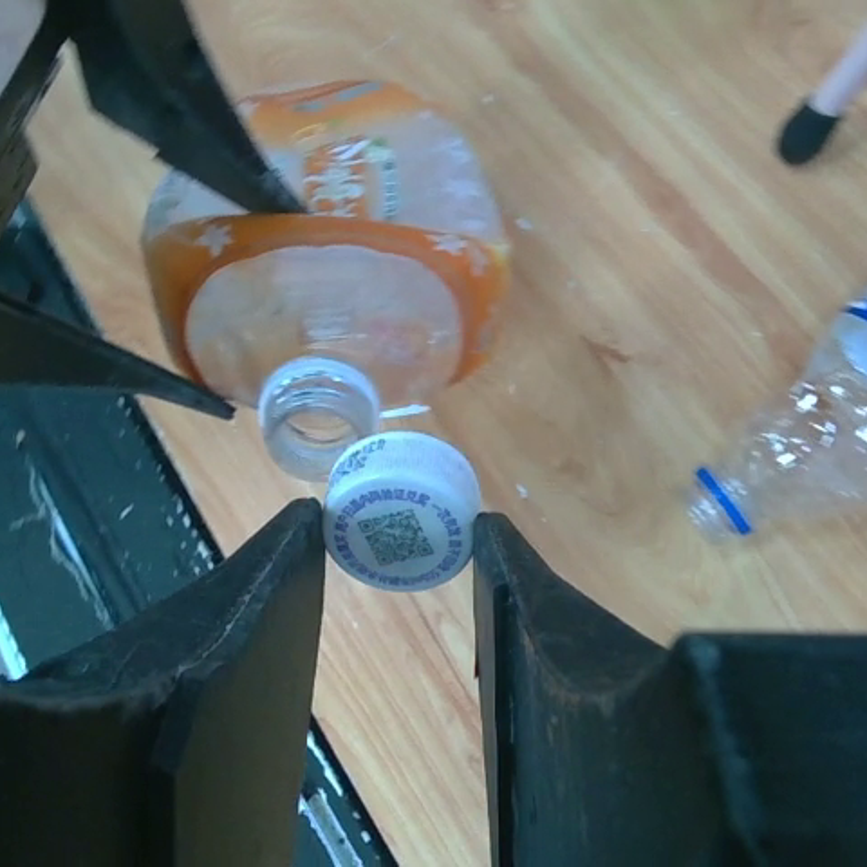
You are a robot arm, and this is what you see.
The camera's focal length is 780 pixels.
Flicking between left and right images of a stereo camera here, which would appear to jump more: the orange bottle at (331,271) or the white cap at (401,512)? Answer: The white cap
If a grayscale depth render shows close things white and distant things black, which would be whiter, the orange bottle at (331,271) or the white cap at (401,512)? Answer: The white cap
